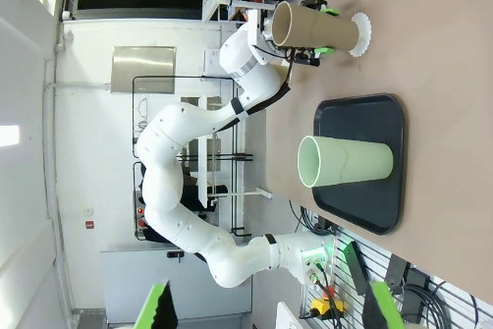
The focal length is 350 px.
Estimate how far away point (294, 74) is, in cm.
100.9
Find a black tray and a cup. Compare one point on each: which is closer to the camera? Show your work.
Black tray: pixel (372, 118), depth ~ 65.2 cm
Cup: pixel (329, 160), depth ~ 55.0 cm
Depths: 55.0 < 65.2
Closer to the camera: cup
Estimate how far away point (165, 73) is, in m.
4.19
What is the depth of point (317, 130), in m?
0.88
